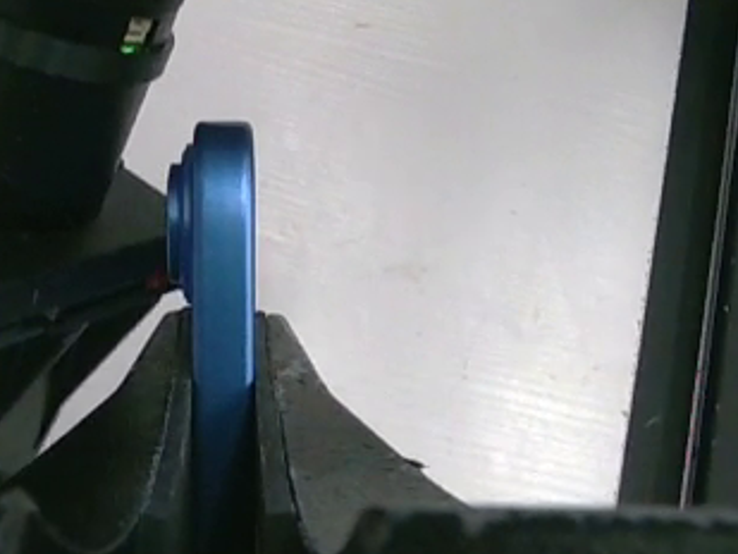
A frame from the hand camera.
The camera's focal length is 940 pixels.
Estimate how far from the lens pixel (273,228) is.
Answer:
44.8 centimeters.
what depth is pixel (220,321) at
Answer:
11.1 centimeters.
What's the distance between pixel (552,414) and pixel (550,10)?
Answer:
21.2 centimeters.
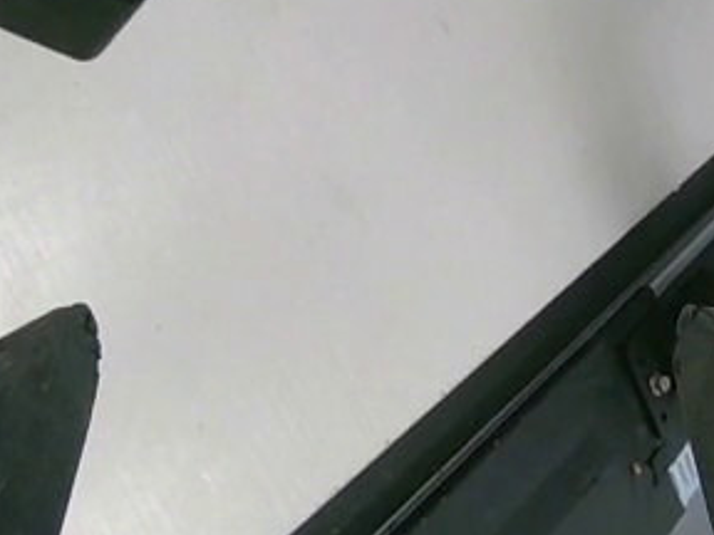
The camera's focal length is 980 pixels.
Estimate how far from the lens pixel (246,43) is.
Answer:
44.4 centimeters.
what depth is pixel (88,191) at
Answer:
38.5 centimeters.
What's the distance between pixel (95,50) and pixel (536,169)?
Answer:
39.5 centimeters.
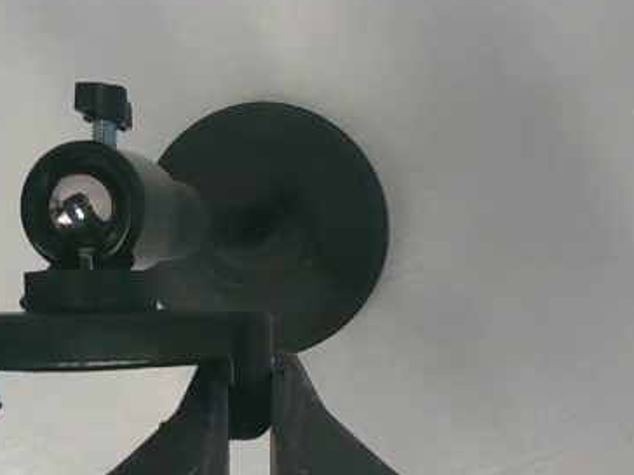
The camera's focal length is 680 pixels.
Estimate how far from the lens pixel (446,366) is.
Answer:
29.2 centimeters.
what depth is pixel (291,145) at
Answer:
29.7 centimeters.
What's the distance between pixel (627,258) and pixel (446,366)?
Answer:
8.4 centimeters.
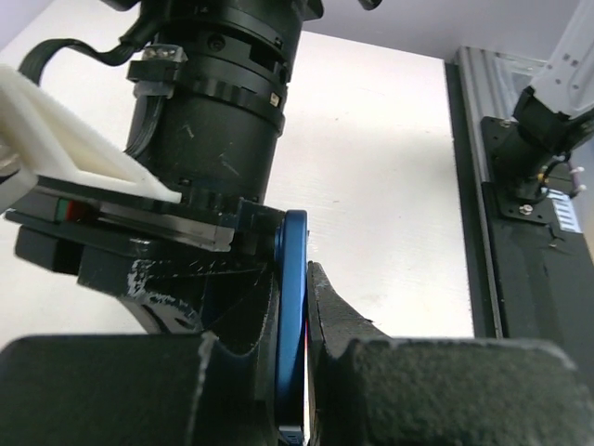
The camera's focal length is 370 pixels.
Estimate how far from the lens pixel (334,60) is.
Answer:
62.4 centimeters.
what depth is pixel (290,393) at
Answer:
9.2 centimeters.
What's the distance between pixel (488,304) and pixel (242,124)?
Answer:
38.5 centimeters.
